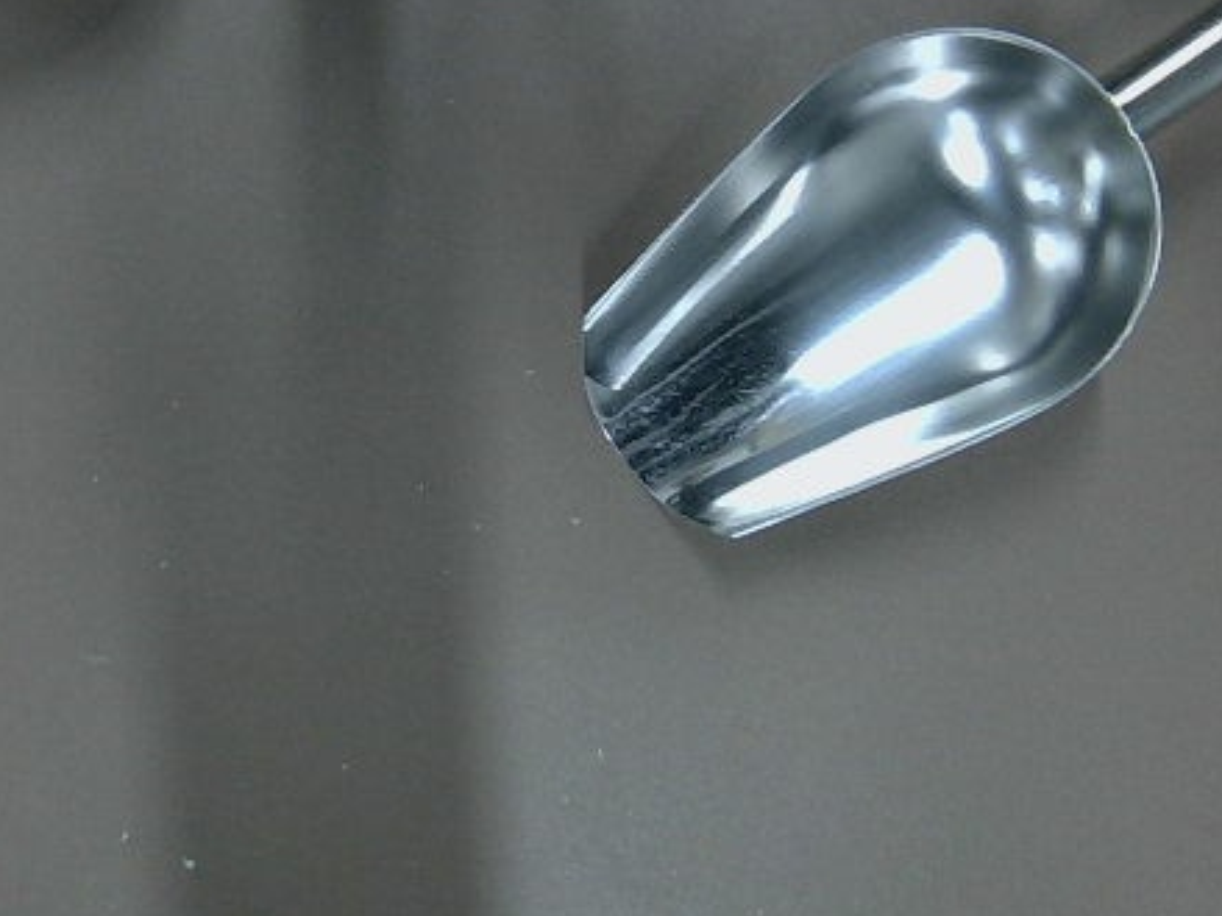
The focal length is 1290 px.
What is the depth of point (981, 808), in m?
0.341
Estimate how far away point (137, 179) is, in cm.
35.3
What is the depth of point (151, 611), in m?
0.352
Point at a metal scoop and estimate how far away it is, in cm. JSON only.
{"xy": [919, 260], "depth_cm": 31.8}
